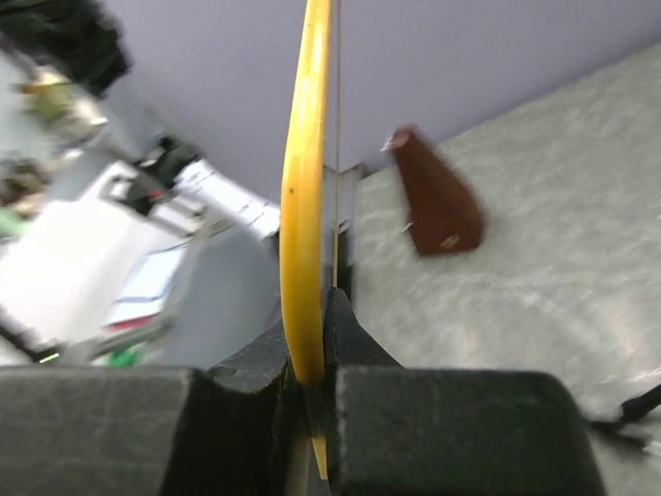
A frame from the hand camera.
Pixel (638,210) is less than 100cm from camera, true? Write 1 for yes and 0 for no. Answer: 1
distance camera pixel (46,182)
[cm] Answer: 242.4cm.
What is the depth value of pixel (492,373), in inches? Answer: 1.3in.
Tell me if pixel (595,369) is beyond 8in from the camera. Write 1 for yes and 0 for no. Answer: 1
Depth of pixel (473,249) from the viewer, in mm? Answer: 597mm.
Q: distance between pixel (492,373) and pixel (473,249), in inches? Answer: 23.3in.
